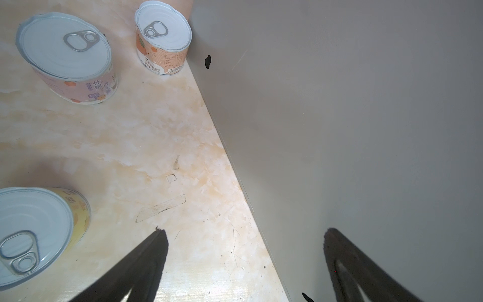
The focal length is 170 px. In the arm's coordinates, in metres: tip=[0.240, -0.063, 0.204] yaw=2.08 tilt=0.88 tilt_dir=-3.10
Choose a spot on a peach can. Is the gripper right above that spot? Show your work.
Peach can: pixel (163, 39)
Spot straight below the gripper: (180, 214)
Error right in the picture ≈ -0.057 m
Error up in the picture ≈ 0.224 m
Picture right, in the arm's axes = (cos(yaw), sin(yaw)) = (cos(2.08), sin(2.08)) = (-0.487, 0.873)
Picture up, in the arm's axes = (-sin(yaw), cos(yaw)) = (-0.873, -0.487)
Move = error right · picture right + error up · picture up = -0.057 · (-0.487, 0.873) + 0.224 · (-0.873, -0.487) = (-0.168, -0.159) m
Goal = tip + move = (0.240, -0.063) + (-0.168, -0.159) = (0.072, -0.222) m
Length of the move = √((-0.168)² + (-0.159)²) = 0.231 m
Lined up (within 0.02 m)? 0.231 ≥ 0.02, so no
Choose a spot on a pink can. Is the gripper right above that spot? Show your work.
Pink can: pixel (68, 57)
Spot straight below the gripper: (180, 214)
Error right in the picture ≈ -0.143 m
Error up in the picture ≈ 0.159 m
Picture right, in the arm's axes = (cos(yaw), sin(yaw)) = (cos(2.08), sin(2.08)) = (-0.487, 0.873)
Picture up, in the arm's axes = (-sin(yaw), cos(yaw)) = (-0.873, -0.487)
Move = error right · picture right + error up · picture up = -0.143 · (-0.487, 0.873) + 0.159 · (-0.873, -0.487) = (-0.069, -0.202) m
Goal = tip + move = (0.240, -0.063) + (-0.069, -0.202) = (0.171, -0.265) m
Length of the move = √((-0.069)² + (-0.202)²) = 0.213 m
Lined up (within 0.02 m)? 0.213 ≥ 0.02, so no
